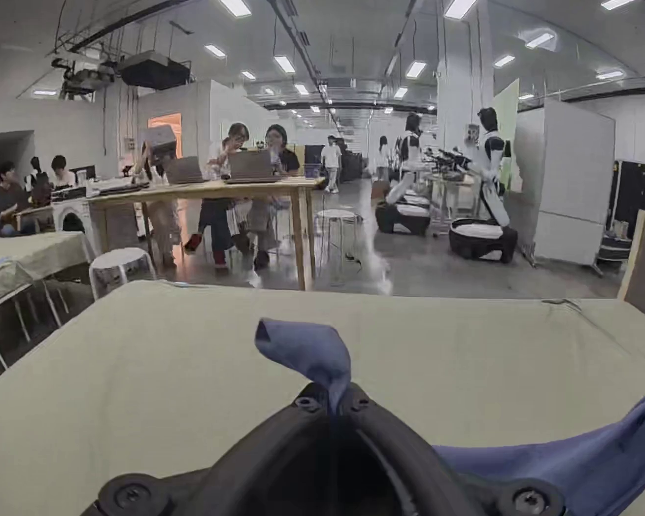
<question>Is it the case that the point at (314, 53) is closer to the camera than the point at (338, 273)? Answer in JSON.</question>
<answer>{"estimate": false}</answer>
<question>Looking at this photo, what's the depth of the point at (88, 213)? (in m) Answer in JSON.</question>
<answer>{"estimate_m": 1.65}</answer>
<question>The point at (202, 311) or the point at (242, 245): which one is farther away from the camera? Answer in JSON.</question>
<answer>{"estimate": "point at (242, 245)"}</answer>
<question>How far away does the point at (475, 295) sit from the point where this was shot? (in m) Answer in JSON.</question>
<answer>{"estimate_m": 1.80}</answer>
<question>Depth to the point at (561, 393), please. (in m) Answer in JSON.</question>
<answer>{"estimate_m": 0.38}</answer>
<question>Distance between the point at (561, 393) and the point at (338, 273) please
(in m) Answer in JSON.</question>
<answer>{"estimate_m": 1.88}</answer>
